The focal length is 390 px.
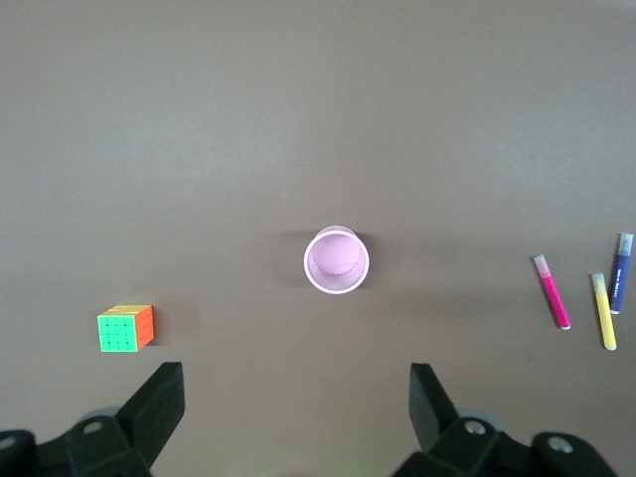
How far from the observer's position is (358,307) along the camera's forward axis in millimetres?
642

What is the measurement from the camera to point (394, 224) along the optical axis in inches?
24.45

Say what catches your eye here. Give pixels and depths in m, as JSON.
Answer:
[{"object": "pale pink translucent plastic cup", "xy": [336, 259], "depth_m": 0.609}]

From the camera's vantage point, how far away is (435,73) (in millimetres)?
588

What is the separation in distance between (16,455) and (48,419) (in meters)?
0.781

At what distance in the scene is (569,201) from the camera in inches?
23.78

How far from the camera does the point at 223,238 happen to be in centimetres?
63.7

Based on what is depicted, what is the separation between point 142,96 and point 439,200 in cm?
50.3

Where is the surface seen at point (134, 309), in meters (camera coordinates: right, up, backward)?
(-0.308, -0.110, -0.633)

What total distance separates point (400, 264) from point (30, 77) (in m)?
0.671

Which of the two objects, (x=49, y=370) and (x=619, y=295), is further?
(x=49, y=370)

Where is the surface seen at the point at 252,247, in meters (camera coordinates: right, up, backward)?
(-0.112, -0.009, -0.637)

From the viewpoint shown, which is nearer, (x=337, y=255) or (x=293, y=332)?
(x=337, y=255)

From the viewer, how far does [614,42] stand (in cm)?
57.1

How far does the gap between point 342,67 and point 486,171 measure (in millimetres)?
278

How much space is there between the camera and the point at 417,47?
584 mm

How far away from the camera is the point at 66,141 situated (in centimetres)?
62.7
